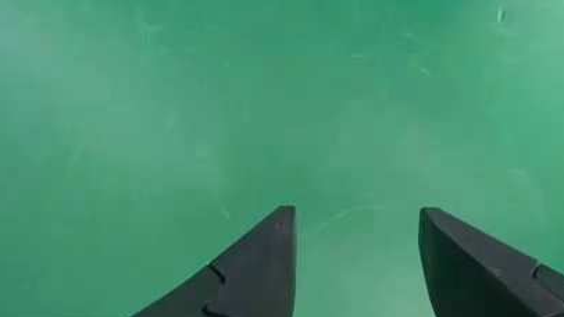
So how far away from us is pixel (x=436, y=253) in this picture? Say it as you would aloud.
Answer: Nine centimetres.
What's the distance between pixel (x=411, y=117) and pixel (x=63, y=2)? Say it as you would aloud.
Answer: Twenty-three centimetres.
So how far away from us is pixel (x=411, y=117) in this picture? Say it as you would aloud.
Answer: Twenty-nine centimetres.
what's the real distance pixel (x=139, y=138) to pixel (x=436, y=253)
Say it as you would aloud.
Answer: Twenty-three centimetres.
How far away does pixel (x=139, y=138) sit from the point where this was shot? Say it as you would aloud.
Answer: Twenty-nine centimetres.
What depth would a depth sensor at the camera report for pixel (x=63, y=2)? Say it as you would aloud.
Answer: Twenty-nine centimetres.
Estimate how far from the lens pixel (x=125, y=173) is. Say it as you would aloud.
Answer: Twenty-nine centimetres.
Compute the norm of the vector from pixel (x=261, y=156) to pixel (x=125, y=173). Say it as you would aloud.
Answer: Eight centimetres.
